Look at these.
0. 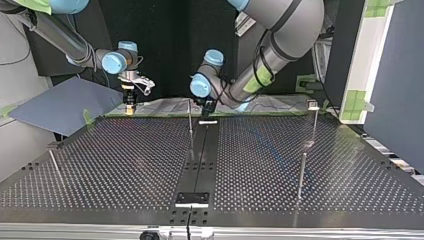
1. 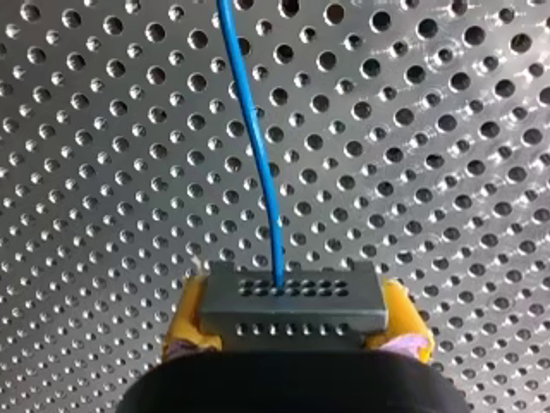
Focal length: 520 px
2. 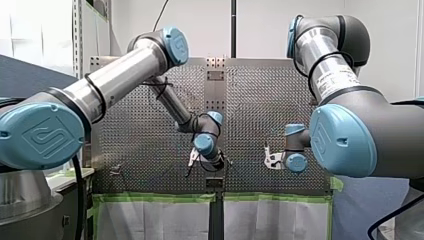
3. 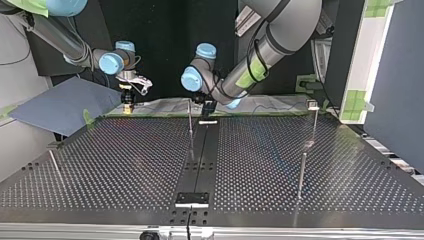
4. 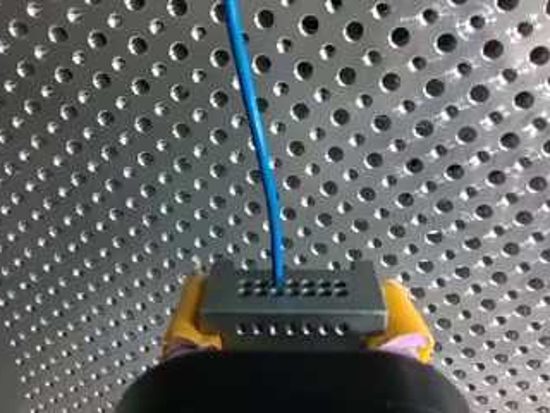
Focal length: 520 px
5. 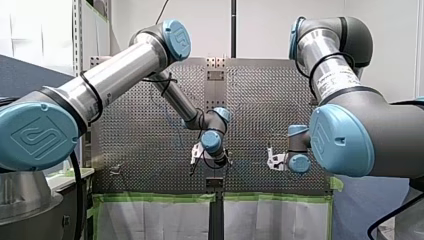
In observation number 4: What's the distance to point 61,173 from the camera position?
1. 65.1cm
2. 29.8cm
2
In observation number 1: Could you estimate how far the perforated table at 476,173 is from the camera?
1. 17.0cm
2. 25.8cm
2
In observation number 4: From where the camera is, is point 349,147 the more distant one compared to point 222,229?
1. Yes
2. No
2
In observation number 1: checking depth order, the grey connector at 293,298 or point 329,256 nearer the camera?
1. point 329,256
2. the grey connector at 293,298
2
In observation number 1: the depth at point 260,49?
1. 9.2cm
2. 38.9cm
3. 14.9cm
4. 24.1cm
4
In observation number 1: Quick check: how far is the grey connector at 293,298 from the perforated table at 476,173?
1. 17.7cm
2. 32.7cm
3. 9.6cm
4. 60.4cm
1
